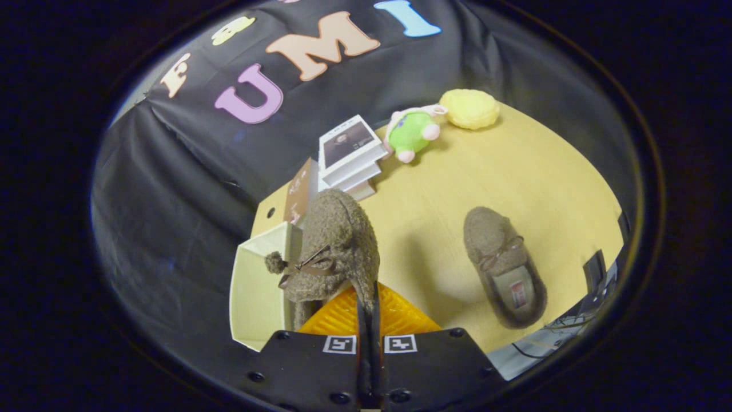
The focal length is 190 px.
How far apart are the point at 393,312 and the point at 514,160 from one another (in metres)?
0.44

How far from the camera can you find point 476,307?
0.23m

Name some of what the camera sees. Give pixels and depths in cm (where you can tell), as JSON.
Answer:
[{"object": "green plush toy", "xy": [411, 131], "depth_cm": 39.9}, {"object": "yellow round cushion", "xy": [468, 108], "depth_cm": 36.4}, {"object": "wooden table", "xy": [548, 183]}, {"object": "fuzzy brown slipper", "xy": [334, 251], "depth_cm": 12.5}, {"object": "open cream storage box", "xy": [254, 286], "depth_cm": 33.5}]

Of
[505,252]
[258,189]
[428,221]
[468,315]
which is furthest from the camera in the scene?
[258,189]

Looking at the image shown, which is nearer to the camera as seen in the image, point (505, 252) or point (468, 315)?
point (505, 252)

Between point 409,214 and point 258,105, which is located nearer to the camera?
point 409,214

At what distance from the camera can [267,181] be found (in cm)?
89.7

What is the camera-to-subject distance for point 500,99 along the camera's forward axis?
1.686ft

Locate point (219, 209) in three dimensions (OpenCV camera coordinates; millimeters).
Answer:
(-742, -24, 708)

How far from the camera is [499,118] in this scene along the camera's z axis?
0.39 meters

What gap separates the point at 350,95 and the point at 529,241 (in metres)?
0.82

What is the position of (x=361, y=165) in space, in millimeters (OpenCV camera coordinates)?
(-22, -128, 427)

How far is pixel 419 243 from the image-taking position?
13.91 inches

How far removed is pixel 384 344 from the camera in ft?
0.21

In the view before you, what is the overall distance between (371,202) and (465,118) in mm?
363

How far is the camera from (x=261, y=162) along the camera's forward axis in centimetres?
80.1

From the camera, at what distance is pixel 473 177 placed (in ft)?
1.19

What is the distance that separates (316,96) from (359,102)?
0.611 feet
